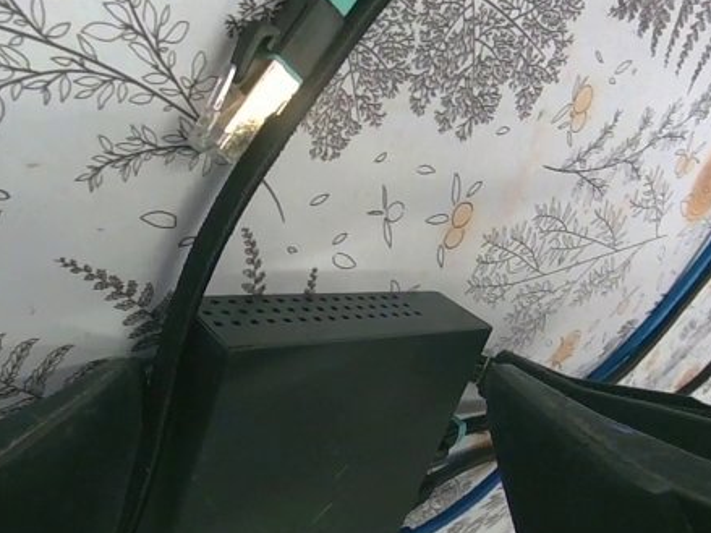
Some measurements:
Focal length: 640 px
> How much distance separates the camera from the spot at pixel (119, 272)? Report lengths in centimeters.
Around 13.6cm.
> distance from the spot at pixel (566, 63) to the spot at pixel (690, 292)? Report lengths in centimeters.
Around 22.5cm.
> hey which is further back, the spot at pixel (480, 341) or the spot at pixel (585, 170)
The spot at pixel (585, 170).
> The spot at pixel (135, 214) is it farther from camera than the spot at pixel (566, 63)? Reply YES or NO.
NO.
> Determine whether the spot at pixel (535, 200) or the spot at pixel (690, 292) is closer to the camera.
The spot at pixel (535, 200).
> Estimate the real-world distance between the spot at pixel (585, 170) and the spot at pixel (135, 214). Report lengths in centimeters.
Around 17.7cm.
